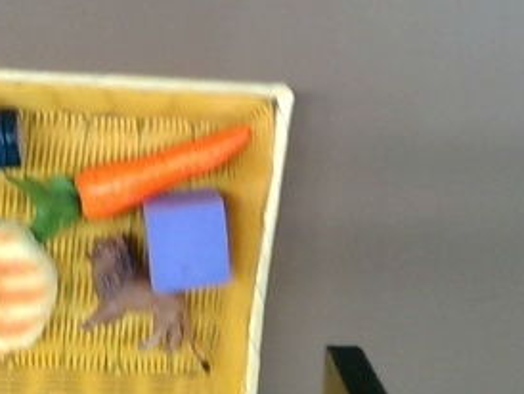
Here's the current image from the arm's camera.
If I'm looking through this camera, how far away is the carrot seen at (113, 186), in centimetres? Roughly 56.4 cm from the viewpoint.
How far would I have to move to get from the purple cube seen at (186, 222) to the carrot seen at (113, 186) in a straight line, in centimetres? Estimated: 6.2 cm.
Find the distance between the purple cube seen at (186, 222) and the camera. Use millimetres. Its depth is about 548 mm.
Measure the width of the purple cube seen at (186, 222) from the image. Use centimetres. It's about 5.8 cm across.
